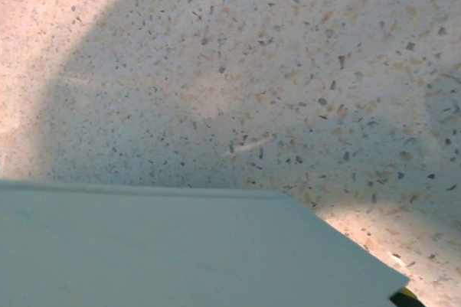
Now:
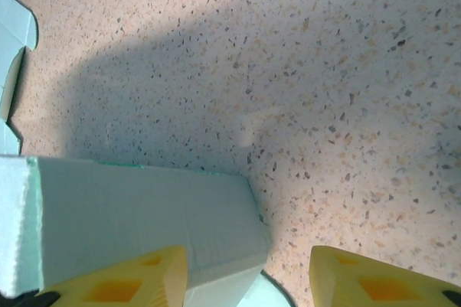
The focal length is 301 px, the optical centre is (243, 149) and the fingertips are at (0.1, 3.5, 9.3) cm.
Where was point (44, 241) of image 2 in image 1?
out of view
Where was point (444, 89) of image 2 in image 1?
[456, 34]
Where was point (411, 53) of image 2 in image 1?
out of view
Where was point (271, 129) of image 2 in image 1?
[252, 111]
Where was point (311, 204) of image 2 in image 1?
[307, 192]
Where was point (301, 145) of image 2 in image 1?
[288, 124]
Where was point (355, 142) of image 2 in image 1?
[352, 114]
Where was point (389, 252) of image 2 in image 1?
[404, 240]
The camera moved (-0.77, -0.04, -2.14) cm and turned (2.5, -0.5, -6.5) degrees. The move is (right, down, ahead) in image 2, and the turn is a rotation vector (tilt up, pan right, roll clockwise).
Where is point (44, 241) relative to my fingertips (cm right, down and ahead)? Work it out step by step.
In image 1: out of view, so can't triangulate
Estimated depth ~ 8.2 cm
Right of the camera = (x - centre x) * depth / focal length = (44 - 243) * 8.2 / 301 = -5.4 cm
Down from the camera = (y - centre y) * depth / focal length = (241 - 149) * 8.2 / 301 = 2.5 cm
From the fingertips = (right, down, depth) - fingertips = (-5.4, 2.5, 8.2) - (0.1, 3.5, 9.3) = (-5.5, -1.0, -1.1) cm
Is that point where the fingertips would close? no
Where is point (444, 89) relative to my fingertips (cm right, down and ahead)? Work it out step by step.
In image 1: (456, 34)
Lens distortion: small
Corrected for the turn = (456, 34) rotated by (-2.5, 0.5, 6.5) degrees = (468, 73)
Shift in x = 468 - 444 = 24 px
Pixels from centre = 468 - 243 = 225 px
Depth = (focal length * move right - pixels from centre * move ahead) / shift = (301 * (-0.77) - 225 * (-2.14)) / 24 = (-231.77 - (-481.5)) / 24 = 249.73 / 24 = 10.4 cm
Right of the camera ~ 7.1 cm
Down from the camera ~ -2.1 cm
From the fingertips = (right, down, depth) - fingertips = (7.1, -2.1, 10.4) - (0.1, 3.5, 9.3) = (7.0, -5.6, 1.1) cm
Is that point where the fingertips would close? no
